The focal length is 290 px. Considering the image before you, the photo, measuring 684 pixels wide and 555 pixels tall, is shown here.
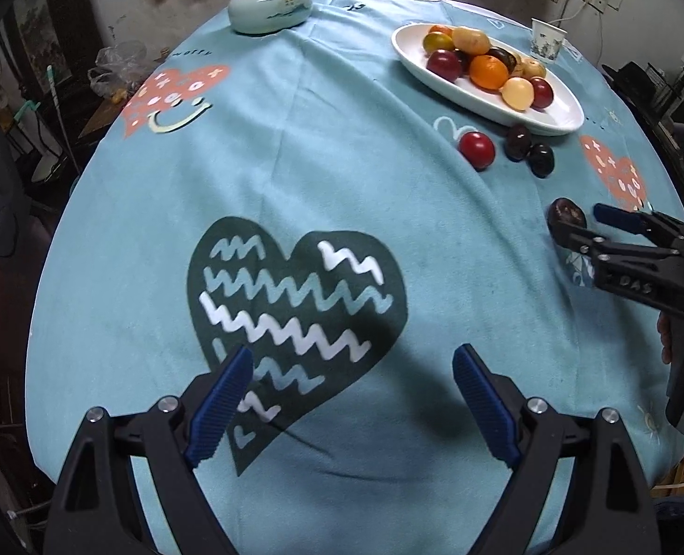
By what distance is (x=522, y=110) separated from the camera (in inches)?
9.25

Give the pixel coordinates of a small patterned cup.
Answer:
(545,40)

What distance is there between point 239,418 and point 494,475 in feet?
0.516

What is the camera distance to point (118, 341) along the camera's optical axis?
154mm

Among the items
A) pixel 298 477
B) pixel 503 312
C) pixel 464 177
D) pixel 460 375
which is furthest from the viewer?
pixel 464 177

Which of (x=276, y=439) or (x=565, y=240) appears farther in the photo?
(x=565, y=240)

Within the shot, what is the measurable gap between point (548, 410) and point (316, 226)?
0.161 meters

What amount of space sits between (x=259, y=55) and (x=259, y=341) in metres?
0.336

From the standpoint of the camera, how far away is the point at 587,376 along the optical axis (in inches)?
5.76

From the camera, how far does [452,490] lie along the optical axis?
12.5 cm

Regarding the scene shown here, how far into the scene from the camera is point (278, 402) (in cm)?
14.7

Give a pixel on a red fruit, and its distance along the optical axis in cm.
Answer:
(477, 148), 19.3 cm

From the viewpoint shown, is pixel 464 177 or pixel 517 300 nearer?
pixel 517 300

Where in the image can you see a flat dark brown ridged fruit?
[565,212]

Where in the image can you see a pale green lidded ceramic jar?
[270,6]

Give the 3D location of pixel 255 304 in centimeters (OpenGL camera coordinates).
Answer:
(-5.2, -1.6, -16.7)

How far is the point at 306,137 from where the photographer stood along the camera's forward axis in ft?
0.699

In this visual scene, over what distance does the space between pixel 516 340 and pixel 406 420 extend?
3.44 inches

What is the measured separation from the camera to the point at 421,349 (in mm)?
157

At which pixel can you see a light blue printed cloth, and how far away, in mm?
[329, 158], 205 mm

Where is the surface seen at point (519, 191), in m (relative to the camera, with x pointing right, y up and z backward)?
(0.150, 0.072, -0.202)

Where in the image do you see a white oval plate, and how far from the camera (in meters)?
[558,111], 0.239 meters

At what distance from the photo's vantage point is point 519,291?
0.171 m
